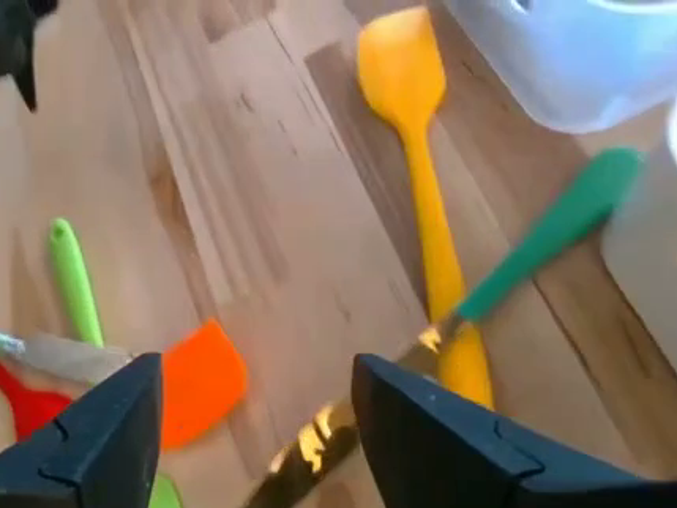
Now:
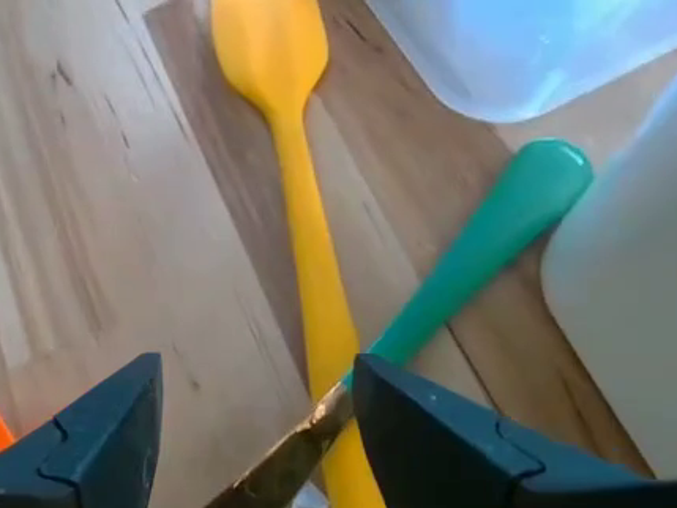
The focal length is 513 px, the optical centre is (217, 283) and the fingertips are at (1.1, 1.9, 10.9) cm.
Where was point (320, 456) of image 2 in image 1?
[435, 358]
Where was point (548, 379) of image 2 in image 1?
[607, 317]
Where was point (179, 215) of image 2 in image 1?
[334, 203]
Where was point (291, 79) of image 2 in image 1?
[417, 105]
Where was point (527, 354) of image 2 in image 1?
[592, 299]
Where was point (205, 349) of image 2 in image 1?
[354, 291]
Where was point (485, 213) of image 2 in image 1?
[562, 204]
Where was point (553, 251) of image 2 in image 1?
[609, 231]
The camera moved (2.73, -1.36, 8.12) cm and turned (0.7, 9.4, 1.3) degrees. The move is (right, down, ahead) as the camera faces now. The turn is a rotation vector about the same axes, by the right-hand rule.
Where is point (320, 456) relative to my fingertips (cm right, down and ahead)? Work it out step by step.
In image 1: (435, 358)
Lens distortion: small
With the camera's turn undone = (435, 358) rotated by (-0.7, -9.4, -1.3) degrees = (343, 356)
Disparity in y = 356 - 456 = -100 px
Pixels from centre = 356 - 283 = 73 px
Depth = (focal length * move down - pixels from centre * move ahead) / disparity = (513 * (-1.36) - 73 * 8.12) / (-100) = (-697.68 - 592.76) / (-100) = -1290.44 / (-100) = 12.9 cm
Right of the camera = (x - centre x) * depth / focal length = (320 - 217) * 12.9 / 513 = 2.6 cm
Down from the camera = (y - centre y) * depth / focal length = (456 - 283) * 12.9 / 513 = 4.4 cm
From the fingertips = (right, down, depth) - fingertips = (2.6, 4.4, 12.9) - (1.1, 1.9, 10.9) = (1.5, 2.5, 2.0) cm
Between the fingers? no
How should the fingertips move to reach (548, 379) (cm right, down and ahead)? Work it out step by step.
In image 1: (607, 317)
Lens distortion: small
With the camera's turn undone = (607, 317) rotated by (-0.7, -9.4, -1.3) degrees = (489, 313)
Disparity in y = 313 - 379 = -66 px
Pixels from centre = 313 - 283 = 30 px
Depth = (focal length * move down - pixels from centre * move ahead) / disparity = (513 * (-1.36) - 30 * 8.12) / (-66) = (-697.68 - 243.6) / (-66) = -941.28 / (-66) = 14.3 cm
Right of the camera = (x - centre x) * depth / focal length = (548 - 217) * 14.3 / 513 = 9.2 cm
Down from the camera = (y - centre y) * depth / focal length = (379 - 283) * 14.3 / 513 = 2.7 cm
From the fingertips = (right, down, depth) - fingertips = (9.2, 2.7, 14.3) - (1.1, 1.9, 10.9) = (8.1, 0.8, 3.4) cm
Between the fingers? no
